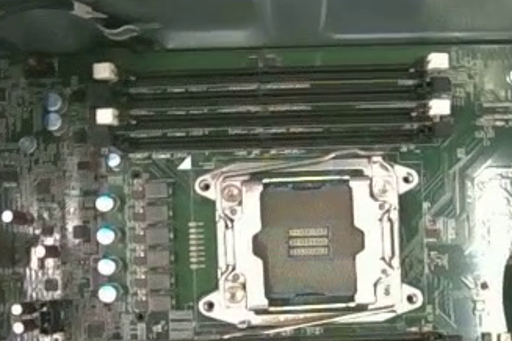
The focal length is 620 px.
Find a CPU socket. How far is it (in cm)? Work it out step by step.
Pixel: (306, 227)
Edge pixels: (219, 244), (399, 237)
Size in pixels = √((399 - 219)² + (244 - 237)²) = 180 px
True size ≈ 8.3 cm
Depth = focal length × true size / size in pixels = 620 × 8.3 / 180 = 28.6 cm
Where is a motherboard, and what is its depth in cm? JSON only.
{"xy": [248, 251], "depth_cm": 28.0}
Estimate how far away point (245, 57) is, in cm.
28.9
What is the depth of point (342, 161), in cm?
28.6
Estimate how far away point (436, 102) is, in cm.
27.1
